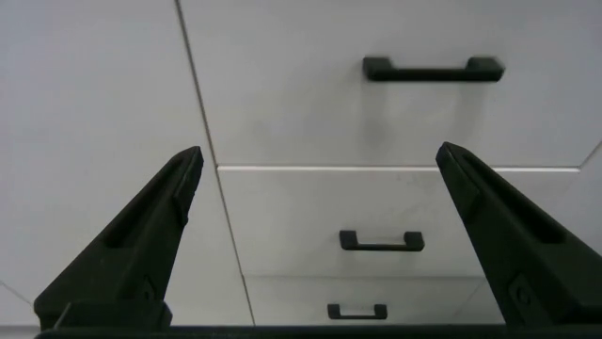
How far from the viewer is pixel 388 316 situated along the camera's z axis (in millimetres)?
561

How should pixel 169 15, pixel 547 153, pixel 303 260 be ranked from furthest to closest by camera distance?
1. pixel 303 260
2. pixel 547 153
3. pixel 169 15

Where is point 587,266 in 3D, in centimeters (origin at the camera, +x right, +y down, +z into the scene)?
(6.7, 2.2, 7.3)

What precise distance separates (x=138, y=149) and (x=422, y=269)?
407 millimetres

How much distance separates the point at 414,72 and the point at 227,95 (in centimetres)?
15.6

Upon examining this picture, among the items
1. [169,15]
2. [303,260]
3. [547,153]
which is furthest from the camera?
[303,260]

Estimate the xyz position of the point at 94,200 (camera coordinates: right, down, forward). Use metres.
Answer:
(-0.241, 0.031, 0.356)

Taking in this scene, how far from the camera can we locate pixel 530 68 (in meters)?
0.257

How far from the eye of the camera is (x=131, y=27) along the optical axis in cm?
23.3

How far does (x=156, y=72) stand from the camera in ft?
0.841

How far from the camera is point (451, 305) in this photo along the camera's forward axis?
0.531 m

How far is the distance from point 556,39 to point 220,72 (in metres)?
0.268

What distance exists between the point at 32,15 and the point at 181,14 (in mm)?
111

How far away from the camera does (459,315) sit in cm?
56.1

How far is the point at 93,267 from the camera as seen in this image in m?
0.073

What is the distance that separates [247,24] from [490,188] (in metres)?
0.204

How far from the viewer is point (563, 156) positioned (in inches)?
12.48

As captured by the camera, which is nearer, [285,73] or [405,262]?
[285,73]

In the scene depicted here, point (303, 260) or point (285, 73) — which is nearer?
point (285, 73)

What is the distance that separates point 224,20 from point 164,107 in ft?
0.325

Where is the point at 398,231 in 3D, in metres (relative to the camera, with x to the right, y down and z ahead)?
(0.123, 0.074, 0.393)

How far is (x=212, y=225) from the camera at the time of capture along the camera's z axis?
38.5 centimetres

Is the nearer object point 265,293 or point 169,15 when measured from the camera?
point 169,15
